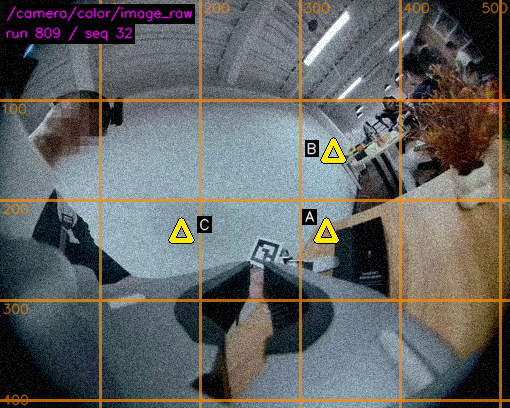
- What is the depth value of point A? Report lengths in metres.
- 0.52 m.
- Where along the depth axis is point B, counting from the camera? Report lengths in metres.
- 2.38 m.
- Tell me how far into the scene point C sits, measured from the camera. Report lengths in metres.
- 0.63 m.
